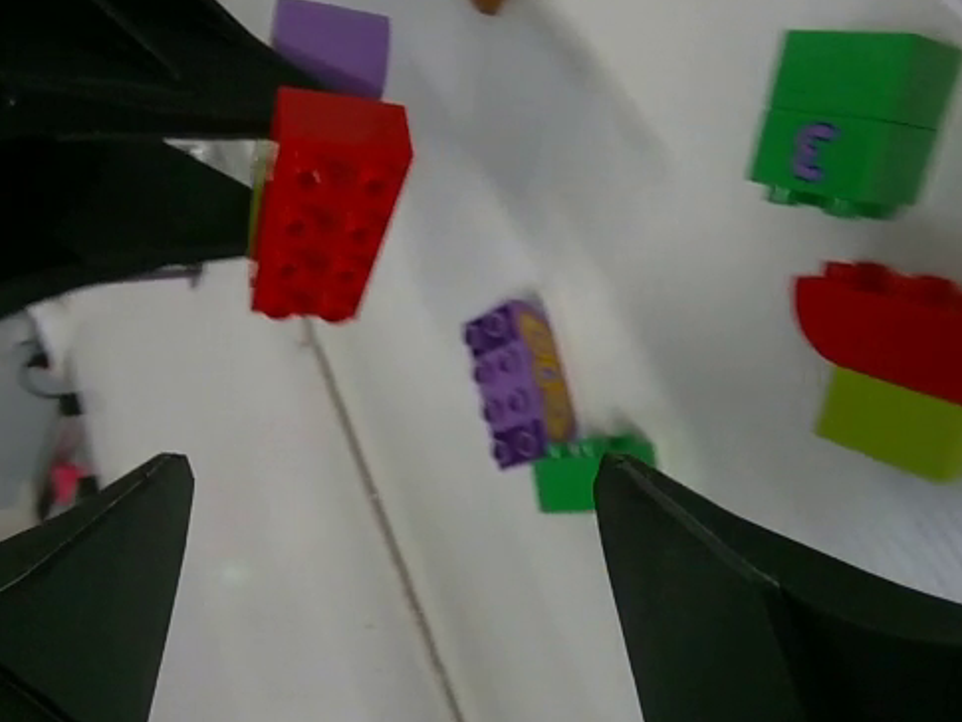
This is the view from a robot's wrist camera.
[request] Are the gripper and the red lego @ (342, 163) aligned to within 4 cm? Write 1 for yes and 0 for no.
[reply] 1
[request] is the green brick @ (933, 439) more right than the gripper fingers
Write 1 for yes and 0 for no.
[reply] 1
[request] Going 5 cm along the direction the fingers point: short of the red lego @ (342, 163) still? Write 1 for yes and 0 for no.
[reply] 1
[request] Tell me how much farther the gripper must advance to line up with the green brick @ (933, 439). (in cm)
[reply] Around 2.0 cm
